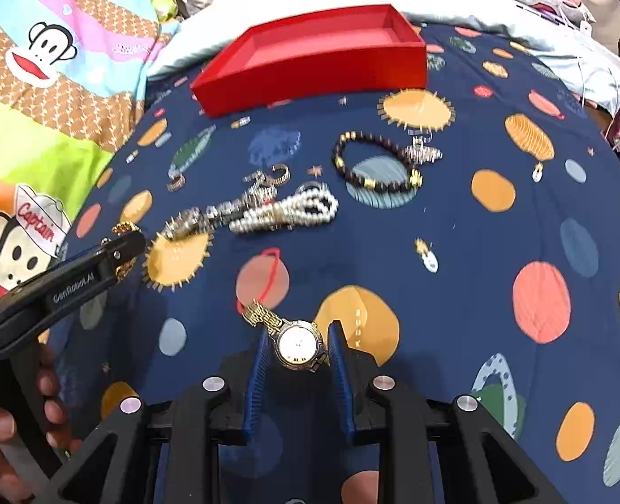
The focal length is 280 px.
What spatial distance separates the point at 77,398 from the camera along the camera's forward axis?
15.5 centimetres

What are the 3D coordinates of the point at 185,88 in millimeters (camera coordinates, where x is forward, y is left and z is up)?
(386, 212, 288)

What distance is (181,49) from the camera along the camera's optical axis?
43.7 cm

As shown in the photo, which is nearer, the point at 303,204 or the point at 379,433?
the point at 379,433

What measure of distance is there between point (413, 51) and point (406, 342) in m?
0.235

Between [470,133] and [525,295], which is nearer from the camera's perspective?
[525,295]

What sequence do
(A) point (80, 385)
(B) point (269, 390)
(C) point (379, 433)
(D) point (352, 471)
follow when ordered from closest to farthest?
(C) point (379, 433) → (D) point (352, 471) → (B) point (269, 390) → (A) point (80, 385)

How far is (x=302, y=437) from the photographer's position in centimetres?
11.9

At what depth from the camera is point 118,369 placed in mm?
161

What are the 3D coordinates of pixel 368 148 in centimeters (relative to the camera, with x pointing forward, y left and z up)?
(20.0, -4.6, 7.9)

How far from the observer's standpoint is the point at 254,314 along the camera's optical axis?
15.9cm

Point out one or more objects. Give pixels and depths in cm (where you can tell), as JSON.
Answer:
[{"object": "pearl bracelet", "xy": [288, 215]}, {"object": "gold watch", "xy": [297, 345], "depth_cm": 11.8}, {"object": "dark bead bracelet", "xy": [378, 164]}]

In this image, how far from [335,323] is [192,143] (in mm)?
257

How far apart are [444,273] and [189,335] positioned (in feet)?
0.524

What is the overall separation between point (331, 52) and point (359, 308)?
217 mm

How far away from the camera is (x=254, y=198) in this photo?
0.200 meters

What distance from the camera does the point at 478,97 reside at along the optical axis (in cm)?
20.6

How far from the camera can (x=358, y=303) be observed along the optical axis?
0.484 ft
